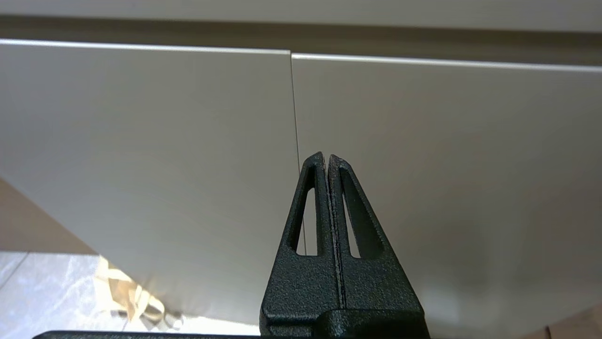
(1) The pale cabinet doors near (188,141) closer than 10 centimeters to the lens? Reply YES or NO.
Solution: NO.
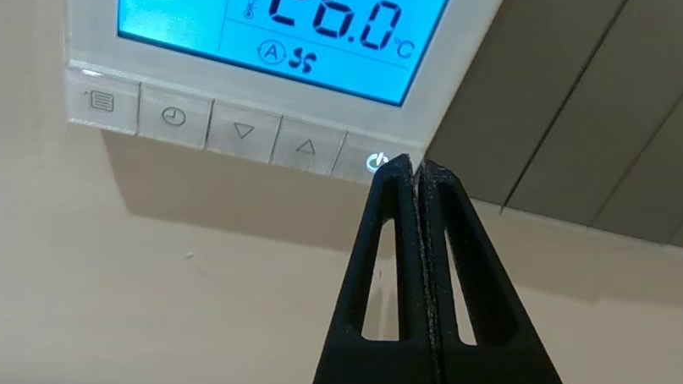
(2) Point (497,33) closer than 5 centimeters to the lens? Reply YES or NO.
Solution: NO.
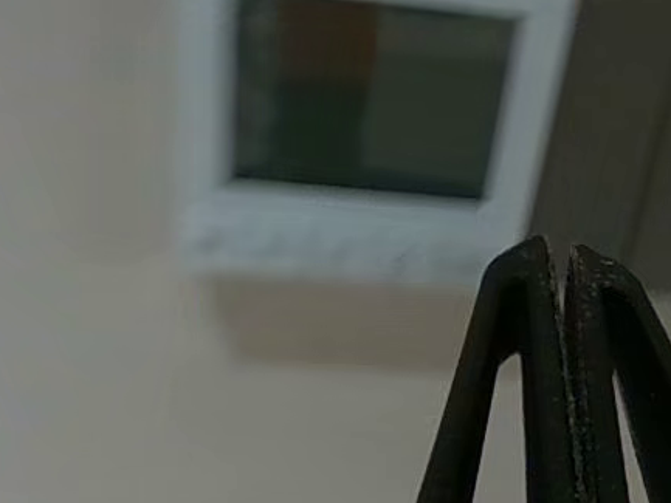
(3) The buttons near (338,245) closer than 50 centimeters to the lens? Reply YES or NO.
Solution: YES.
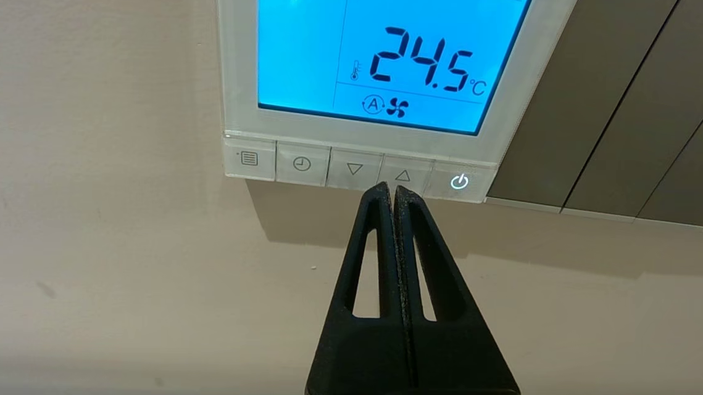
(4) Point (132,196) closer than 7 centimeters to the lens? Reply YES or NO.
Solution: NO.
